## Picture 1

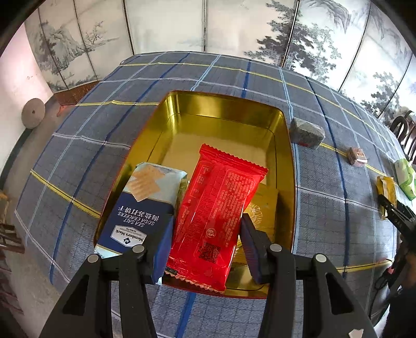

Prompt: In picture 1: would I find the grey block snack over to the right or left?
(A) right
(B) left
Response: A

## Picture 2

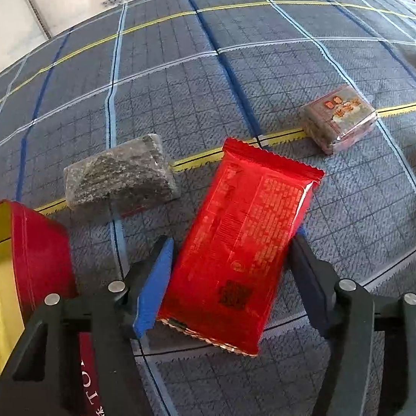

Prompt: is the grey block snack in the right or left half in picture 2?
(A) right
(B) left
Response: B

